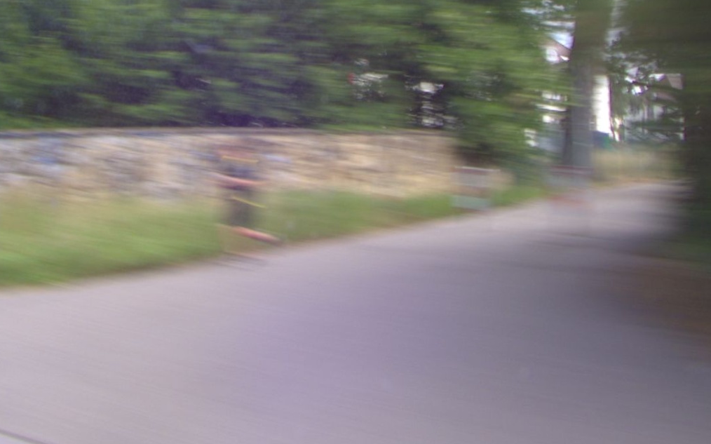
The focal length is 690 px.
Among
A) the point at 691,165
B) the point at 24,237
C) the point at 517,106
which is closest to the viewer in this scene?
the point at 24,237

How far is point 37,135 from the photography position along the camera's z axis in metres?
12.4

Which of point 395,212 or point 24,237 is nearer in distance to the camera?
point 24,237

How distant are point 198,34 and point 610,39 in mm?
9404

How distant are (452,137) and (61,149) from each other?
370 inches

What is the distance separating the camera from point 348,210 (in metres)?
11.4

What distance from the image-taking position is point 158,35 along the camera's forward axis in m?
13.9

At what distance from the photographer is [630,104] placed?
702 centimetres

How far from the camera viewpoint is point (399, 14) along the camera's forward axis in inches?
582

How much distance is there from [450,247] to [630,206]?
7.89 meters

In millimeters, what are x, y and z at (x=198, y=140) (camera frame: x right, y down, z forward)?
(-3161, -1574, 13526)

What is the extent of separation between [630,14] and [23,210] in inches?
305

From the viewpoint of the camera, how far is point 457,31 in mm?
17013

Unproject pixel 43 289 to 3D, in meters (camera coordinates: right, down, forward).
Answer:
(-3.37, 0.71, 7.17)

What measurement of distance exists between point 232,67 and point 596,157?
59.0 ft

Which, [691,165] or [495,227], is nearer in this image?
[691,165]

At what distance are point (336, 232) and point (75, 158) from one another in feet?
17.9

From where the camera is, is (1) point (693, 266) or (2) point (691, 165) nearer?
(1) point (693, 266)

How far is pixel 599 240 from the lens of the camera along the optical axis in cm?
1015

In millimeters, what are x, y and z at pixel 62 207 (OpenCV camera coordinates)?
(-4429, -182, 9956)

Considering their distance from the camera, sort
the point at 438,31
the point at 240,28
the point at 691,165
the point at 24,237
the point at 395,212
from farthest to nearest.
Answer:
the point at 438,31, the point at 240,28, the point at 395,212, the point at 691,165, the point at 24,237

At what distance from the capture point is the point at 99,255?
8.05 meters

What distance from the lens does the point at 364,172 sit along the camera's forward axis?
15.6 metres
